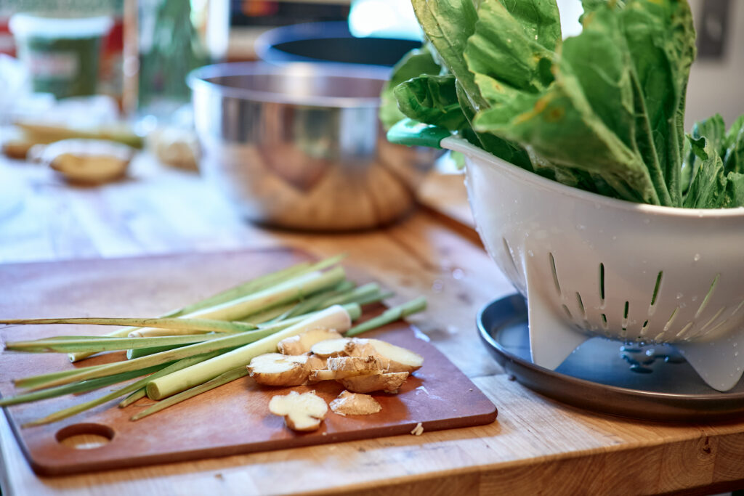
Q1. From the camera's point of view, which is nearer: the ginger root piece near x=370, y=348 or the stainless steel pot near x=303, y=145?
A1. ginger root piece

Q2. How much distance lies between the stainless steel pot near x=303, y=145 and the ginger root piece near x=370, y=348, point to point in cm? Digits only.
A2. 37

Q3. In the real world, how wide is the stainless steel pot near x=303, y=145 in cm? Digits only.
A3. 24

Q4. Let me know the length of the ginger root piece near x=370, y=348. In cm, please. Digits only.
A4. 8

